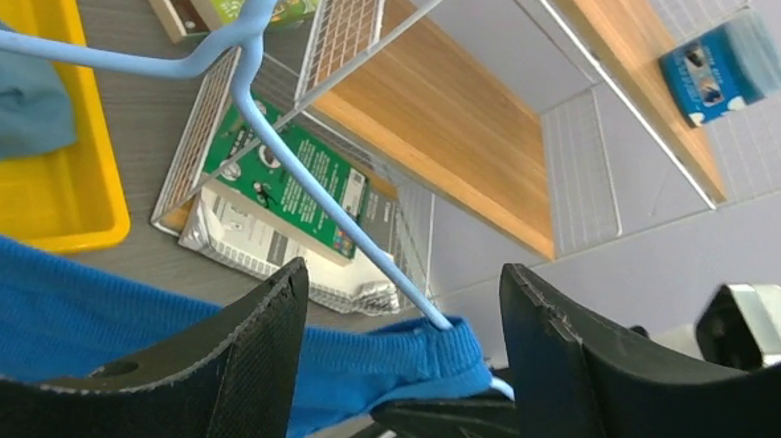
For the fabric near x=70, y=316 to reach the yellow tray near x=58, y=200, which vertical direction in the image does it need to move?
[1] down
[2] up
-> 2
In the wrist camera's frame, what's the left/right, up/down and forward/back translation from the fabric near x=70, y=316 to the grey-blue garment near x=36, y=123?
[1] 7.7 inches to the right, 4.1 inches down and 9.7 inches forward
[2] 7.7 inches to the left, 4.1 inches down and 9.7 inches forward
[3] 7.7 inches to the left, 4.1 inches up and 9.7 inches forward
[4] 7.7 inches to the right, 4.1 inches up and 9.7 inches forward
-> 3
The fabric near x=70, y=316 is the goal; which way does the yellow tray near x=58, y=200 move relative to the camera: farther or closer?
[1] farther
[2] closer
-> 2
